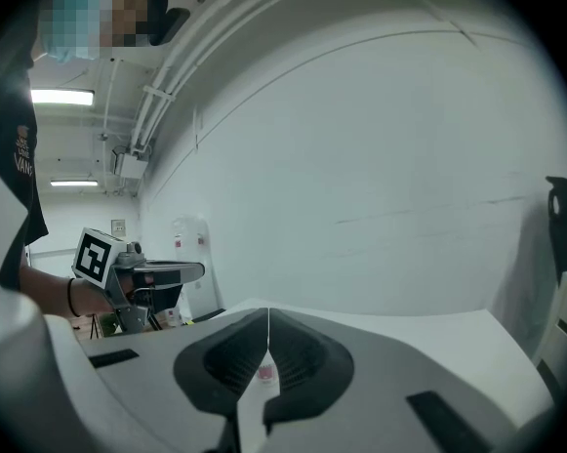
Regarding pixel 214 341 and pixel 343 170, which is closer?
pixel 214 341

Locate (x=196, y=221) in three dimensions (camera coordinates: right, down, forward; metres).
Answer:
(-0.774, -0.055, 1.194)

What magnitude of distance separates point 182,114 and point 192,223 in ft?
5.94

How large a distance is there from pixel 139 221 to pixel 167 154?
2.85m

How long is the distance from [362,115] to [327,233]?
61.8 centimetres

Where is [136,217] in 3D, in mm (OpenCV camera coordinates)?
(-4238, -333, 3118)

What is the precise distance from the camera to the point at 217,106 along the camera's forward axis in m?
1.18

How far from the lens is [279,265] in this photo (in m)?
0.85

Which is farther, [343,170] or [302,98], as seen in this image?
[302,98]

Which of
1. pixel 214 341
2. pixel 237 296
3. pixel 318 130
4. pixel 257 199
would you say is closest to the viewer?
pixel 214 341

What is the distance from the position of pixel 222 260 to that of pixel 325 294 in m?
0.83

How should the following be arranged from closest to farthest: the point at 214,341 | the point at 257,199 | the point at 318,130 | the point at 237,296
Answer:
the point at 214,341 → the point at 318,130 → the point at 257,199 → the point at 237,296

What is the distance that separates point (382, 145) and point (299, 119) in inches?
18.81

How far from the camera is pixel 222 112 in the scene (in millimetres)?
1113

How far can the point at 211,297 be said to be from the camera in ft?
3.73

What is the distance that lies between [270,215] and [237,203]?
303 millimetres

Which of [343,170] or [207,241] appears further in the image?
[207,241]

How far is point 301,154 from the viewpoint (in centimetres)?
77.0

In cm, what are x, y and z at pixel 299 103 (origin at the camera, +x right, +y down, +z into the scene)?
(10.5, -74.2, 75.9)

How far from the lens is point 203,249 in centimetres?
120.8

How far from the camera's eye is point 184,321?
101.8cm

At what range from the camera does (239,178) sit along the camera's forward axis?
3.289 ft

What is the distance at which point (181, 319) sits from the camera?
1266 mm
